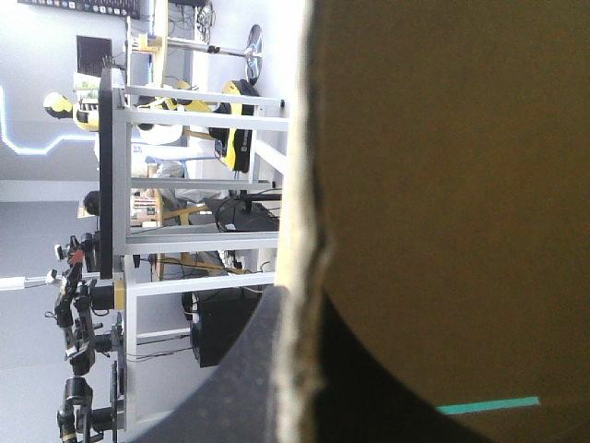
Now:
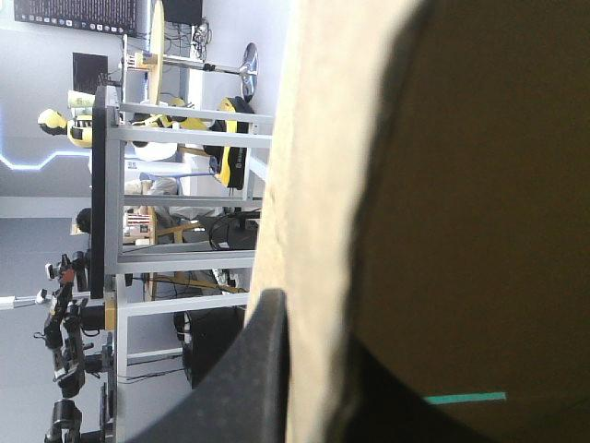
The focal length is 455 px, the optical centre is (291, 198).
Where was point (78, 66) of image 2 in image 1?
[82, 49]
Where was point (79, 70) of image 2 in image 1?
[83, 53]
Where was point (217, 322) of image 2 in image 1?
[223, 303]
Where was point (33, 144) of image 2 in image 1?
[39, 128]
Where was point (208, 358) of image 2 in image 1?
[216, 338]
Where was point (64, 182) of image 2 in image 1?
[71, 165]
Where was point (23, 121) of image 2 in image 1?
[29, 104]
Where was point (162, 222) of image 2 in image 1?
[168, 205]
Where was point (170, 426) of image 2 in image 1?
on the gripper
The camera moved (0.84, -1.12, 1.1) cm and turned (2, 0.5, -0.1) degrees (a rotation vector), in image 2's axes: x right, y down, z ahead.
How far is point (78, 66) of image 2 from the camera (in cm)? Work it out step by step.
Same point in image 1: (82, 49)
Lens distortion: small
With the camera's turn undone = (82, 49) rotated by (-2, -0.5, 0.1) degrees = (80, 65)
Disparity in x = 80 - 78 = 2 px, too small to triangulate
Depth by eye ~ 439.4 cm
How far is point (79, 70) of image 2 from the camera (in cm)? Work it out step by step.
Same point in image 1: (83, 53)
Lens distortion: small
With the camera's turn undone = (83, 53) rotated by (-2, -0.5, 0.1) degrees = (81, 69)
Disparity in x = 81 - 79 = 2 px, too small to triangulate
Depth by eye ~ 440.4 cm
